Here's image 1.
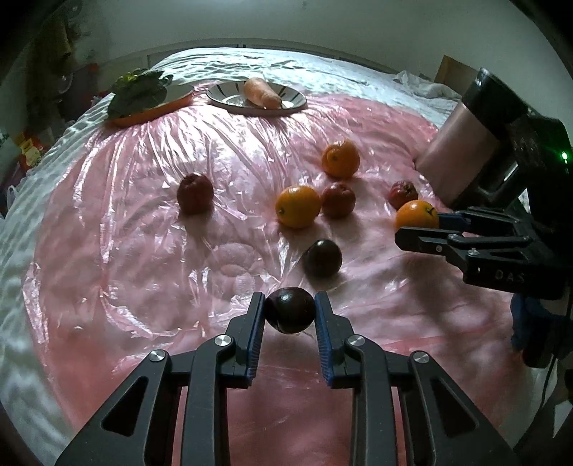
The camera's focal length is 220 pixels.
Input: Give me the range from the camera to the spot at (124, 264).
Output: 4.9 inches
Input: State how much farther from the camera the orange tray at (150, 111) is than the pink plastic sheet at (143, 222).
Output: 4.0 inches
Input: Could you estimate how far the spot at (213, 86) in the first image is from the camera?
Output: 13.6 inches
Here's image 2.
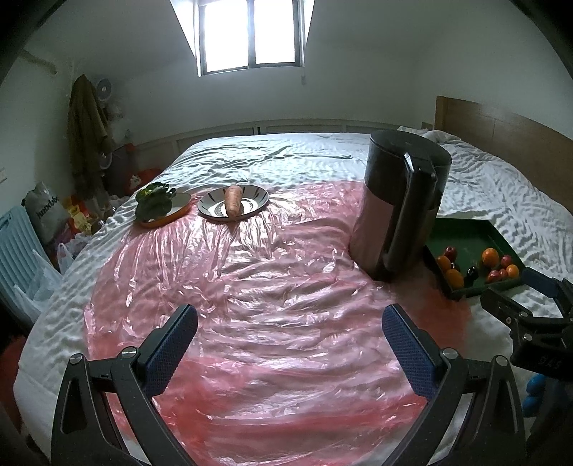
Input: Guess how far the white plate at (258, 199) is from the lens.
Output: 23.0 inches
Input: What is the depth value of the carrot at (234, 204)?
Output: 19.5 inches
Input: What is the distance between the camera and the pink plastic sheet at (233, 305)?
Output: 11.8 inches
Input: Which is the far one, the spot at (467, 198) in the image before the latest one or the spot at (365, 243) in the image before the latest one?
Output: The spot at (467, 198) in the image before the latest one
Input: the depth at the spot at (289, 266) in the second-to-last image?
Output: 6.2 inches
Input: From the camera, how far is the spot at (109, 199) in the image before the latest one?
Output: 6.0 inches
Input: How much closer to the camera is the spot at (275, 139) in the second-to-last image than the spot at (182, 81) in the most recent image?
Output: 46.4 inches
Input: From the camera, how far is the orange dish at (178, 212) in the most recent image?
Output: 20.2 inches
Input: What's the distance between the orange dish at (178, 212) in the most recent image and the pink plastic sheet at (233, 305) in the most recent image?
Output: 13.3 inches
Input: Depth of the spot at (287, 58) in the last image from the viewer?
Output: 59.8 inches
